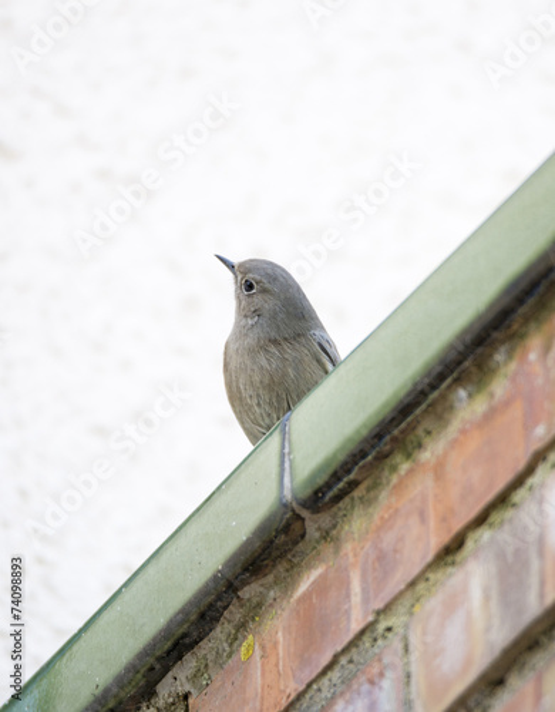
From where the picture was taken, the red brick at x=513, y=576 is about 90.7 cm away.
